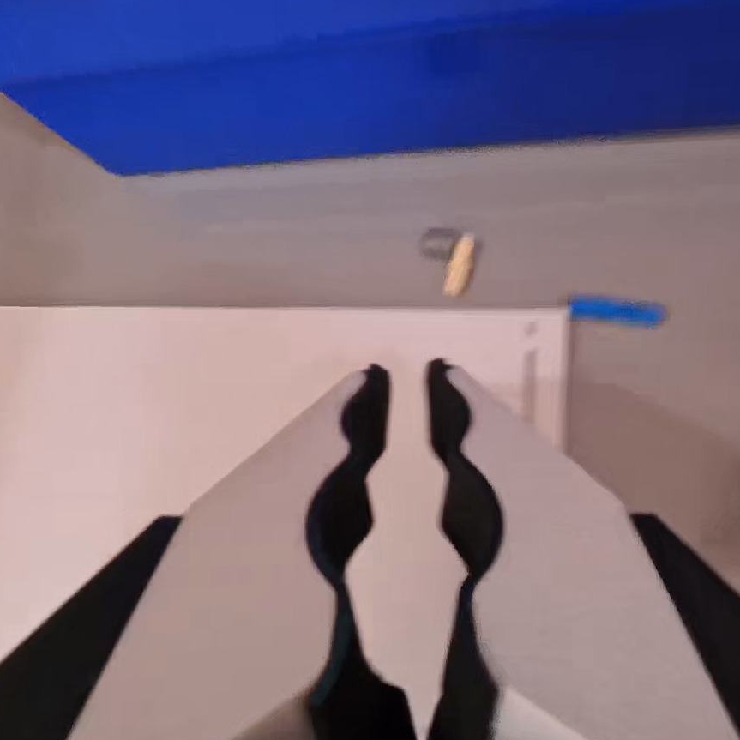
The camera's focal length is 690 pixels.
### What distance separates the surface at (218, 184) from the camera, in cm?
23.0 cm.

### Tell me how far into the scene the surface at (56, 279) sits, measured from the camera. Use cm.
23.4 cm.

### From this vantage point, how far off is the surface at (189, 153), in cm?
22.2 cm.

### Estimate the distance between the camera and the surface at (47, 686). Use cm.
7.1 cm.

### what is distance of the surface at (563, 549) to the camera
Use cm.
8.7 cm.

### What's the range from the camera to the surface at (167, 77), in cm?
18.5 cm.

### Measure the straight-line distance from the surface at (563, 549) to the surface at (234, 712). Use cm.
4.5 cm.

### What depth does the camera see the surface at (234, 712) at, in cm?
6.7 cm.

